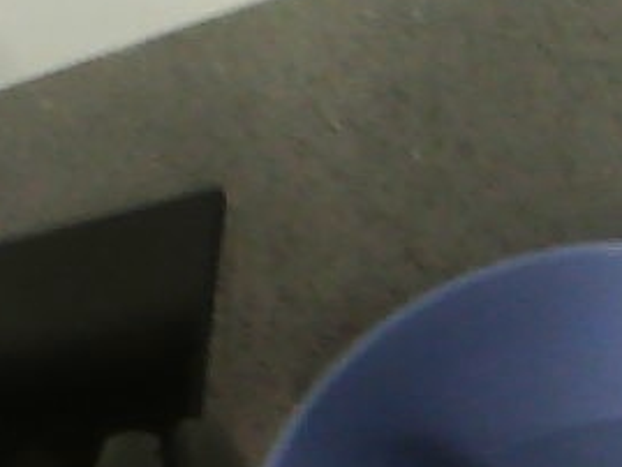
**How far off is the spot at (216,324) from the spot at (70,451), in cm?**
6.7

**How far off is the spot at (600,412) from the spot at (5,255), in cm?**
25.8

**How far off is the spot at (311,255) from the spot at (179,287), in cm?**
5.2

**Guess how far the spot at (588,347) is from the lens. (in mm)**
307

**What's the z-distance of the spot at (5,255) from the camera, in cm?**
46.4

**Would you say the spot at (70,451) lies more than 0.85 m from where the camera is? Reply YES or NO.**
NO

